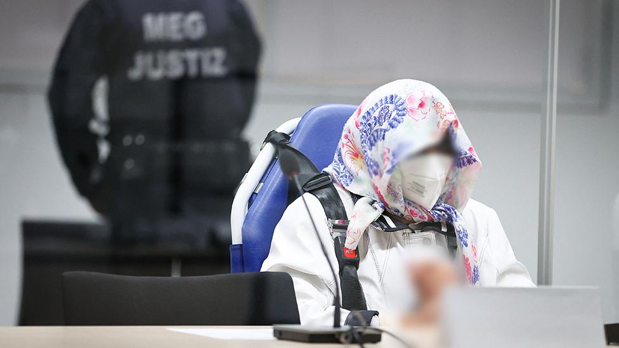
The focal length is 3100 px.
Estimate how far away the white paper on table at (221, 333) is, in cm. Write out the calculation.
Edge pixels: (168, 329), (273, 329)
Actual size parallel to the image plane ≈ 14.2 cm
Size in the image = 273 - 168 = 105 px
Depth = focal length × actual size / size in the image = 3100 × 14.2 / 105 = 419.2 cm
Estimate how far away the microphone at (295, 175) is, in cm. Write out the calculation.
Edge pixels: (282, 148), (340, 324)
Actual size parallel to the image plane ≈ 27.9 cm
Size in the image = √((340 - 282)² + (324 - 148)²) = 185 px
Depth = focal length × actual size / size in the image = 3100 × 27.9 / 185 = 467.5 cm
